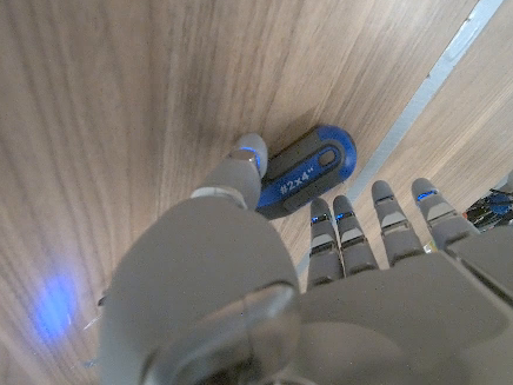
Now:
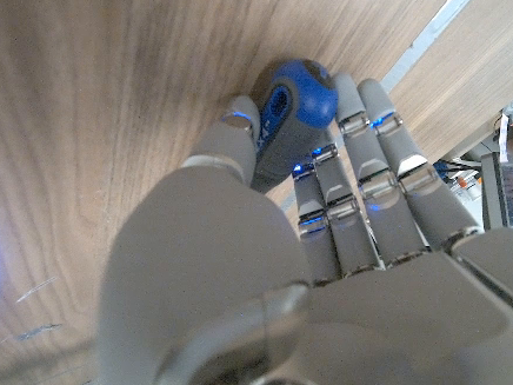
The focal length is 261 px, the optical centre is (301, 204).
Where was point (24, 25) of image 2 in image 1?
[94, 97]
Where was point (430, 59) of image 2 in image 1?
[453, 86]
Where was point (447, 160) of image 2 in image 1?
[509, 192]
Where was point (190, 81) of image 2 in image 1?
[218, 128]
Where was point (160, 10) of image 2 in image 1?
[190, 73]
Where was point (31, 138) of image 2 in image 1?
[97, 183]
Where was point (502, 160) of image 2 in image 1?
out of view
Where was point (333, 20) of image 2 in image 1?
[341, 64]
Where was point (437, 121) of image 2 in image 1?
[477, 148]
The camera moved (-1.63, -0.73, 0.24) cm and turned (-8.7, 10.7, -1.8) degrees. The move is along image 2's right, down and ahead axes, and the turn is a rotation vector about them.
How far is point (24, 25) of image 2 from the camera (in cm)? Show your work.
Match in image 1: (94, 97)
Lens distortion: small, but non-square pixels can throw off triangulation
Depth by eye ≈ 7.9 cm
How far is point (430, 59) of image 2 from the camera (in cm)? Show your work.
Match in image 1: (453, 86)
Lens distortion: small, but non-square pixels can throw off triangulation
Depth by eye ≈ 18.6 cm
